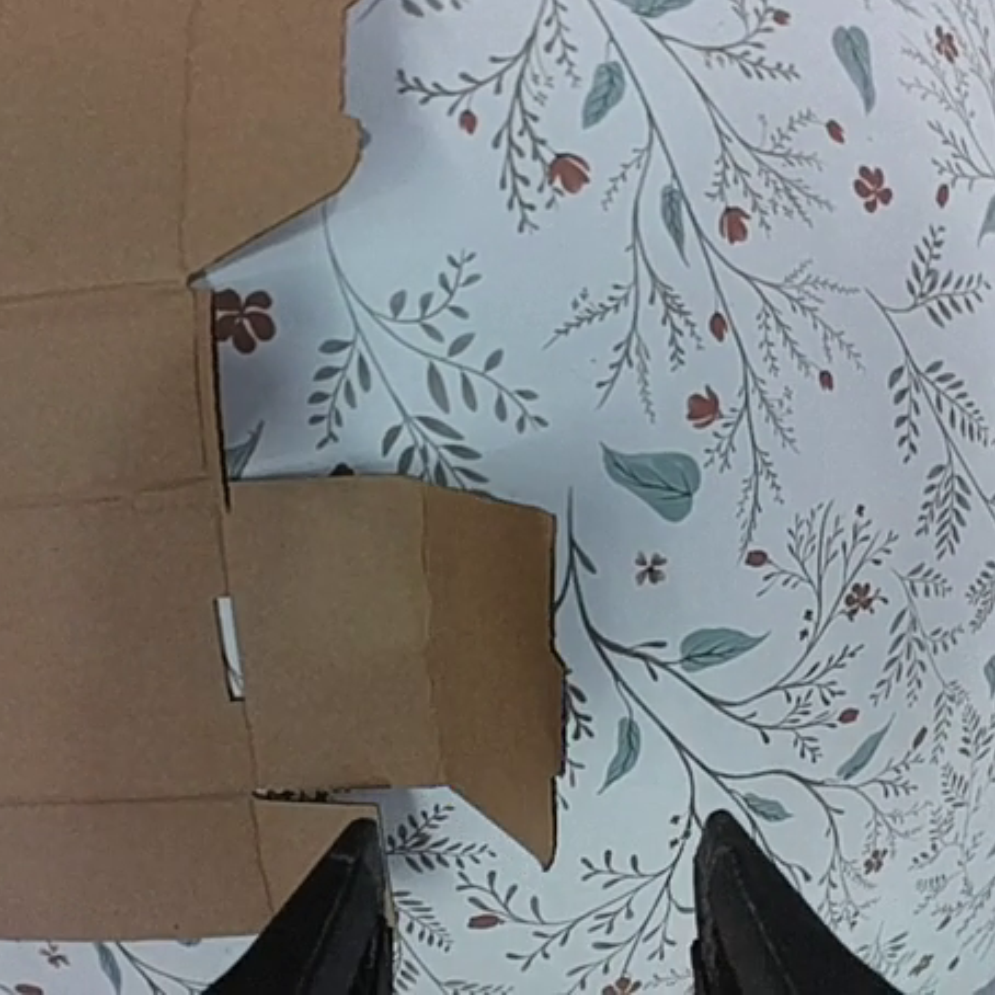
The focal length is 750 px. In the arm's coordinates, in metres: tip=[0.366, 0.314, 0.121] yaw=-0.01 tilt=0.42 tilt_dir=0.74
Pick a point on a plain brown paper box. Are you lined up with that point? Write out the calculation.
Plain brown paper box: pixel (66, 123)
Spot straight below the gripper: (409, 606)
Offset right in the picture ≈ -0.085 m
Offset up in the picture ≈ 0.132 m
Picture right, in the arm's axes = (cos(yaw), sin(yaw)) = (cos(-0.01), sin(-0.01)) = (1.000, -0.010)
Picture up, in the arm's axes = (-sin(yaw), cos(yaw)) = (0.010, 1.000)
Move = offset right × picture right + offset up × picture up = -0.085 × (1.000, -0.010) + 0.132 × (0.010, 1.000) = (-0.084, 0.133) m
Target = tip + move = (0.366, 0.314) + (-0.084, 0.133) = (0.282, 0.447) m
Length of the move = √((-0.084)² + 0.133²) = 0.157 m
Lined up (within 0.02 m)? 0.157 ≥ 0.02, so no
